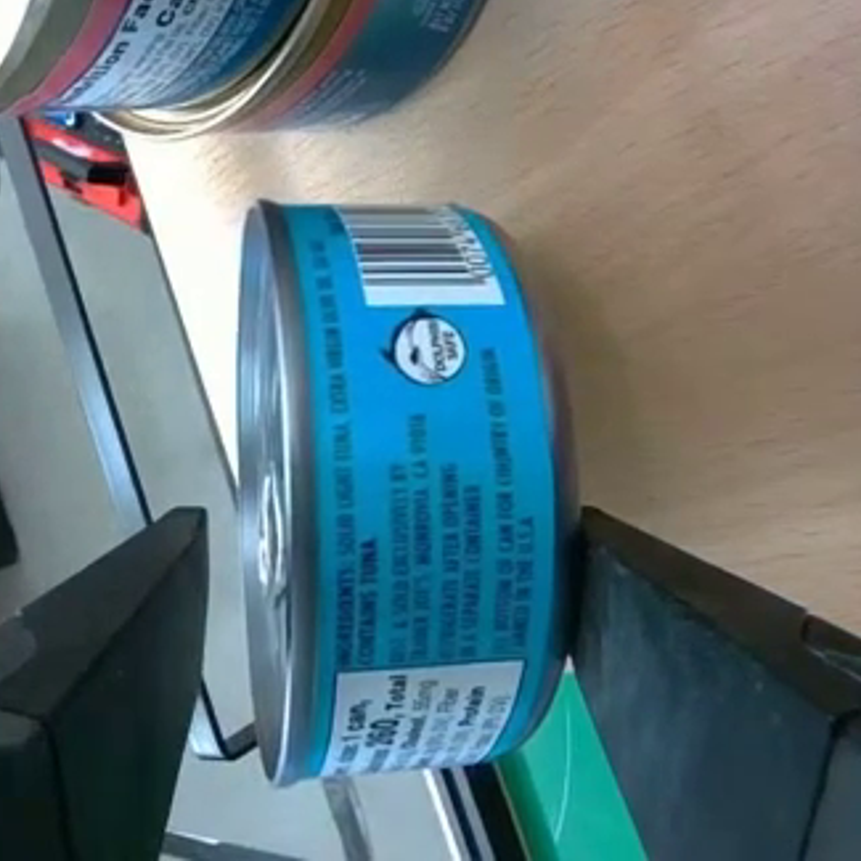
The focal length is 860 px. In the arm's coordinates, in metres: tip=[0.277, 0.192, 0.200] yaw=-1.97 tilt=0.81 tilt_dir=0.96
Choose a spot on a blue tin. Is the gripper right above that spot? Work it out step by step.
Blue tin: at (409, 491)
Spot straight below the gripper: (386, 541)
Error right in the image ≈ 0.011 m
Error up in the image ≈ 0.011 m
Image right, in the arm's axes = (cos(yaw), sin(yaw)) = (cos(-1.97), sin(-1.97)) = (-0.389, -0.921)
Image up, in the arm's axes = (-sin(yaw), cos(yaw)) = (0.921, -0.389)
Move = error right × image right + error up × image up = 0.011 × (-0.389, -0.921) + 0.011 × (0.921, -0.389) = (0.006, -0.014) m
Target = tip + move = (0.277, 0.192) + (0.006, -0.014) = (0.283, 0.178) m
Length of the move = √(0.006² + (-0.014)²) = 0.015 m
Lined up (within 0.02 m)? 0.015 < 0.02, so yes
